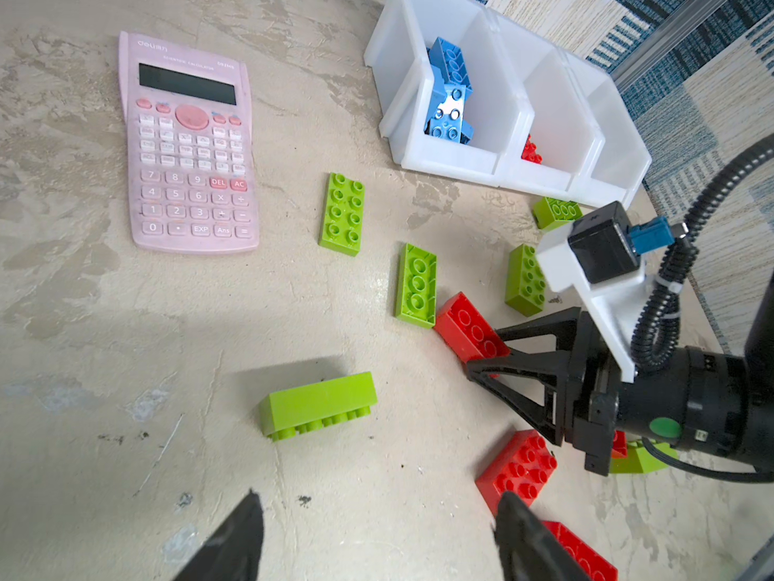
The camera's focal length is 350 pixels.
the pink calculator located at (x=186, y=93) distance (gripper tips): 11.0 in
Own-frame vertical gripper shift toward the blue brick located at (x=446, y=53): Up
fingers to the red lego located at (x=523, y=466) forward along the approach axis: 4.9 in
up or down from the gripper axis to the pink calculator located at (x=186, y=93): Up
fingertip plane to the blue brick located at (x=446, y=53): 15.0 in
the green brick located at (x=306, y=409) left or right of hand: Left
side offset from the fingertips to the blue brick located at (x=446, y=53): 3.0 in right
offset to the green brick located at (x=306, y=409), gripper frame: 1.5 in left, then 1.9 in down, then 3.6 in forward
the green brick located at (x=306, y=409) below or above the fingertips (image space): Above
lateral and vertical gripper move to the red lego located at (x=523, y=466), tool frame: 4.4 in right, then 5.3 in down
